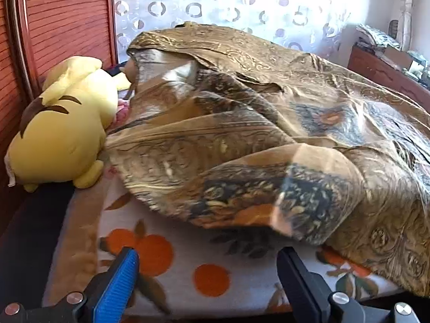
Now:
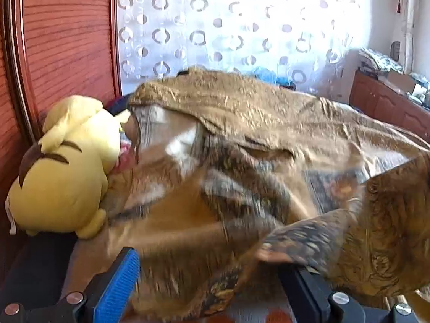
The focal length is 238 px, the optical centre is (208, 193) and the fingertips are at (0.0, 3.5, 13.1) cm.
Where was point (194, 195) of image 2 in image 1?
[188, 107]
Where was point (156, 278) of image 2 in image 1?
[150, 163]
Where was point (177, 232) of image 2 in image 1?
[172, 124]
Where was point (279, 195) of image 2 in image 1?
[267, 111]
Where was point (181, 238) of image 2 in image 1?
[175, 127]
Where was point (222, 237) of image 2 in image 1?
[214, 124]
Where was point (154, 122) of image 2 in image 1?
[152, 62]
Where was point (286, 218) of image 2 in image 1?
[274, 122]
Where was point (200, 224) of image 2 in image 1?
[193, 119]
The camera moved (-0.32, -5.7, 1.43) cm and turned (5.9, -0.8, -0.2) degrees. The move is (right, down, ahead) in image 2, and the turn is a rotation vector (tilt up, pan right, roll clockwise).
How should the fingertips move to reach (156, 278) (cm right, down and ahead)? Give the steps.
In image 1: (150, 163)
Lens distortion: too large to triangulate
Depth by eye ≈ 14.0 cm
Right of the camera ≈ -3.3 cm
Down from the camera ≈ 5.4 cm
Offset = (right, down, depth) - fingertips = (-3.3, 5.4, 14.0) - (0.0, 3.5, 13.1) = (-3.3, 1.9, 0.9) cm
Would closing now pinch that exact spot? no
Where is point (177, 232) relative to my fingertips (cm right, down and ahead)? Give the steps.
In image 1: (172, 124)
Lens distortion: small
Without the rotation = (172, 124) rotated by (-5.9, 0.8, 0.2) degrees = (176, 150)
Parallax in y = 150 - 232 = -82 px
Pixels from centre = 150 - 193 = -43 px
Depth = (focal length · move down - pixels from centre · move ahead) / parallax = (238 · (-5.7) - (-43) · 1.43) / (-82) = (-1356.6 - (-61.49)) / (-82) = -1295.11 / (-82) = 15.8 cm
Right of the camera = (x - centre x) · depth / focal length = (177 - 208) · 15.8 / 238 = -2.1 cm
Down from the camera = (y - centre y) · depth / focal length = (232 - 193) · 15.8 / 238 = 2.6 cm
Offset = (right, down, depth) - fingertips = (-2.1, 2.6, 15.8) - (0.0, 3.5, 13.1) = (-2.1, -0.9, 2.7) cm
Would closing now pinch that exact spot? no
